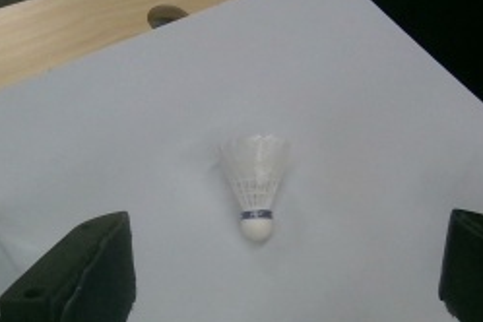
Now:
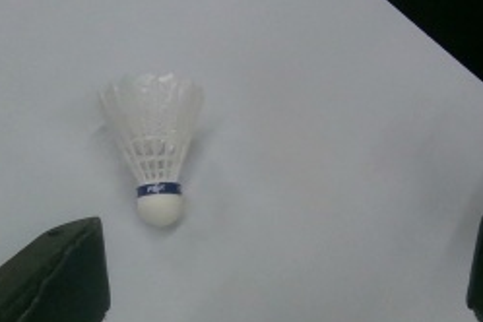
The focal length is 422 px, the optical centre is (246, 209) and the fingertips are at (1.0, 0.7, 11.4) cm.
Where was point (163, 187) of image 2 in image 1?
[261, 213]
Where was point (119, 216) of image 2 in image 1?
[227, 232]
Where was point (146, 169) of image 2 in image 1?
[249, 200]
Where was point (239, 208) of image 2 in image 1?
[312, 230]
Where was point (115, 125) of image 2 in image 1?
[229, 168]
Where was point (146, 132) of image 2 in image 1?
[251, 175]
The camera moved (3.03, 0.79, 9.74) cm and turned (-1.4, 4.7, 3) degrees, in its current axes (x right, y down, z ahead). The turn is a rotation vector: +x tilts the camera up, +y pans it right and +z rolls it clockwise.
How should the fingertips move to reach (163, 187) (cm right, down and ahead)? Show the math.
Match in image 1: (261, 213)
Lens distortion: small
Corrected for the turn = (261, 213) rotated by (1.4, -4.7, -3) degrees = (226, 203)
Parallax in x = 226 - 163 = 63 px
Pixels from centre = 226 - 246 = -20 px
Depth = (focal length * move right - pixels from centre * move ahead) / parallax = (422 * 3.03 - (-20) * 9.74) / 63 = (1278.66 - (-194.8)) / 63 = 1473.46 / 63 = 23.4 cm
Right of the camera = (x - centre x) * depth / focal length = (163 - 246) * 23.4 / 422 = -4.6 cm
Down from the camera = (y - centre y) * depth / focal length = (187 - 209) * 23.4 / 422 = -1.2 cm
From the fingertips = (right, down, depth) - fingertips = (-4.6, -1.2, 23.4) - (1.0, 0.7, 11.4) = (-5.6, -1.9, 12.0) cm
If I closed now, would that point be between the fingertips? no
